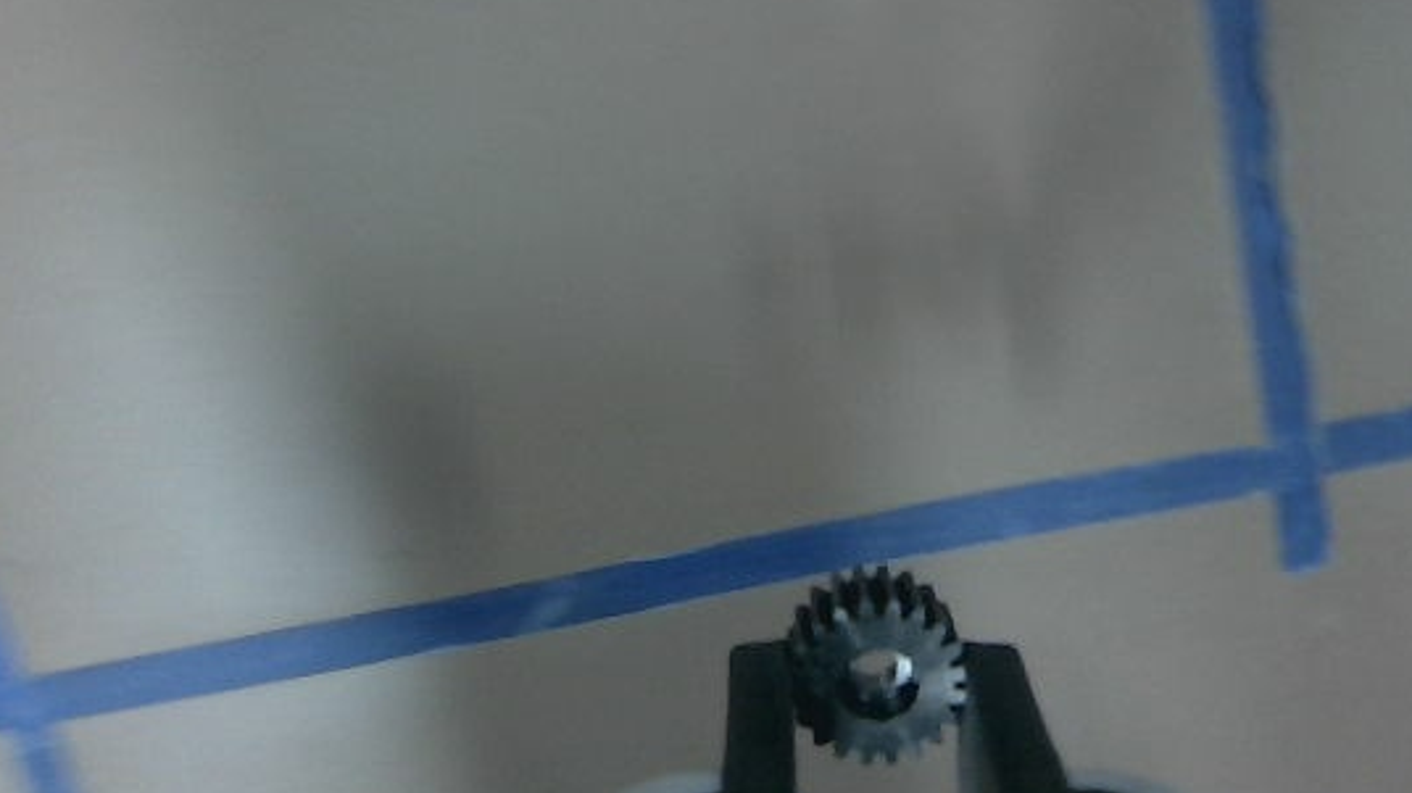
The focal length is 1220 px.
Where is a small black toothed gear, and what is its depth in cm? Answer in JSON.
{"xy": [873, 644], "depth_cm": 15.2}
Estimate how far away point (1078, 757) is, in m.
0.235
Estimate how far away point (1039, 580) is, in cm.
22.7
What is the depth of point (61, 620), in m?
0.224
